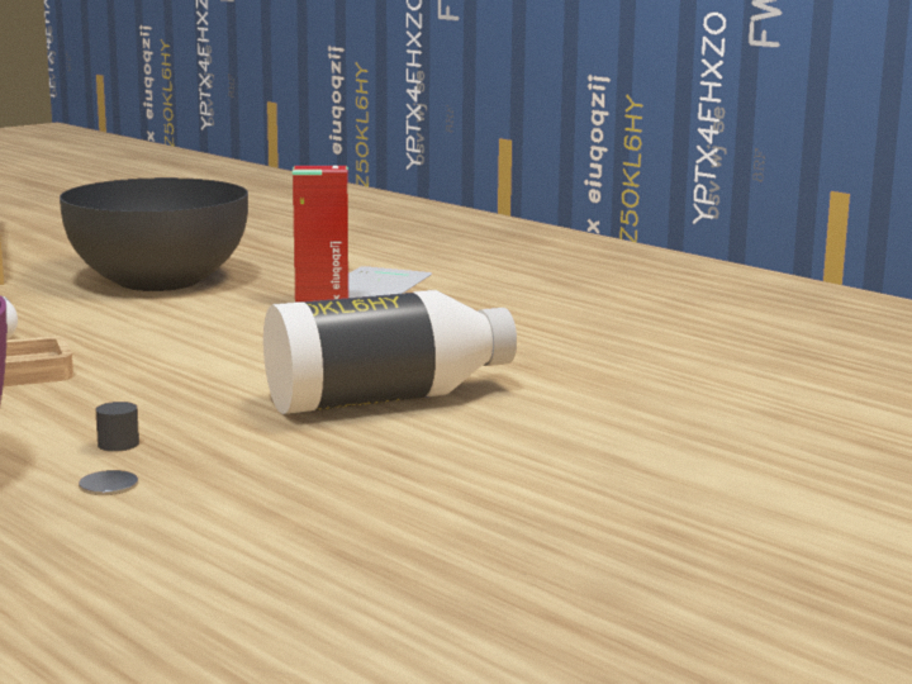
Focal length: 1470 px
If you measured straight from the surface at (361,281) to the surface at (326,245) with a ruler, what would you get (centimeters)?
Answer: 8 centimeters
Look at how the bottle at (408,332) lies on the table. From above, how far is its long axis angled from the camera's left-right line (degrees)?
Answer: 22°
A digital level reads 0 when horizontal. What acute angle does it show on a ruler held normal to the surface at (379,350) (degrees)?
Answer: 16°
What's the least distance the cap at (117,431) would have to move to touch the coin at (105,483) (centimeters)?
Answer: 3 centimeters
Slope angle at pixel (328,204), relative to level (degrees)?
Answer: 90°
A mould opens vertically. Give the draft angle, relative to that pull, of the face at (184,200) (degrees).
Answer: 8°
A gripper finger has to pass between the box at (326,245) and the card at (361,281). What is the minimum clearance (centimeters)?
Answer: 1 centimeter
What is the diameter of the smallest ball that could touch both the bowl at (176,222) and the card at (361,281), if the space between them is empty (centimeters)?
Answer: 6 centimeters
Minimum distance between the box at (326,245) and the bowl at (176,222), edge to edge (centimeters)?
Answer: 5 centimeters
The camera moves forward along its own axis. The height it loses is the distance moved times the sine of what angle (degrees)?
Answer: 16°
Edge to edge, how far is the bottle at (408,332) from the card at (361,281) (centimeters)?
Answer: 16 centimeters
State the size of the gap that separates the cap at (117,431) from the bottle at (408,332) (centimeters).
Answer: 7 centimeters
